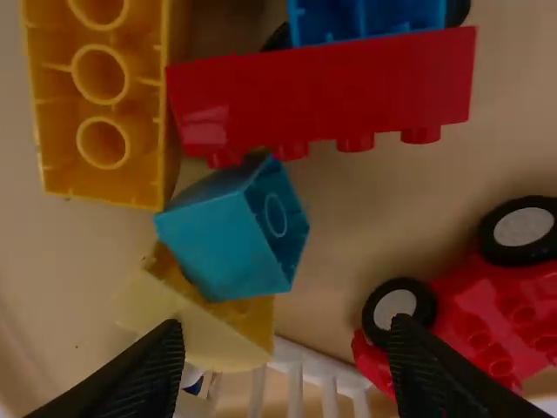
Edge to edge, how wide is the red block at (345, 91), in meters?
Just about 0.020 m.
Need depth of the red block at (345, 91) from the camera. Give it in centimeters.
I'd estimate 7.5 cm.
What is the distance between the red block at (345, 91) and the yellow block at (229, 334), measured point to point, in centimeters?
The distance is about 7.2 cm.
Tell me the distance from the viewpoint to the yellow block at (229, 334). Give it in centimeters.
That's 9.8 cm.
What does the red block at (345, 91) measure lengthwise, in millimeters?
I'd guess 67 mm.
